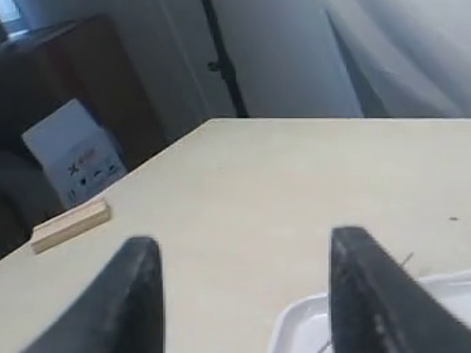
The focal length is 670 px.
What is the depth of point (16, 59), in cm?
213.6
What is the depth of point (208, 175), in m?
0.984
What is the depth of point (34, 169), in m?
1.874
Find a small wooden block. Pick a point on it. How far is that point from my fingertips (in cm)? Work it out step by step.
Where the fingertips would meet: pixel (247, 288), depth ≈ 12.0 cm
Small wooden block: pixel (94, 213), depth ≈ 97.2 cm
Ahead = object depth − fingertip depth = 97.2 − 12.0 = 85.2 cm
Right of the fingertips ≈ -21.1 cm
Down from the fingertips ≈ 13.0 cm
Total distance = √(ahead² + right² + down²) = √(85.2² + (-21.1)² + 13.0²) = 88.7 cm
